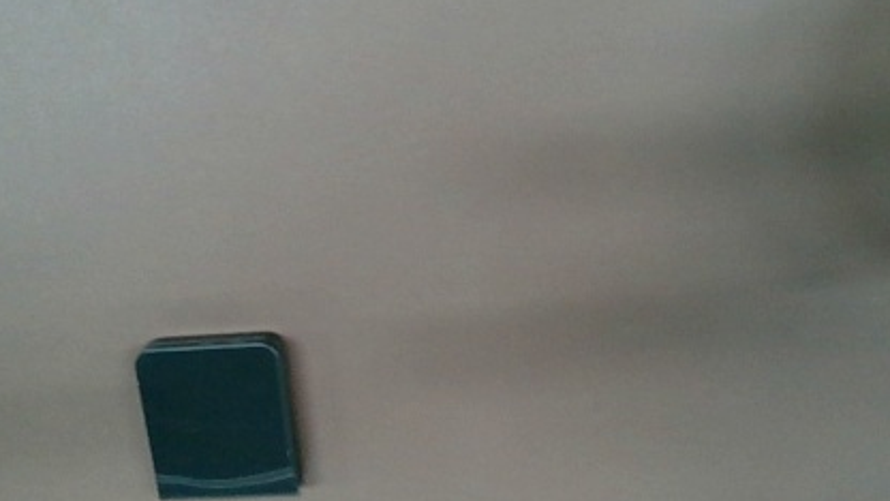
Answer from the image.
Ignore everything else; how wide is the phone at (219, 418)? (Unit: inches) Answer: 2.9 in wide.
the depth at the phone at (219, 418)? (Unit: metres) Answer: Somewhere near 0.405 m.
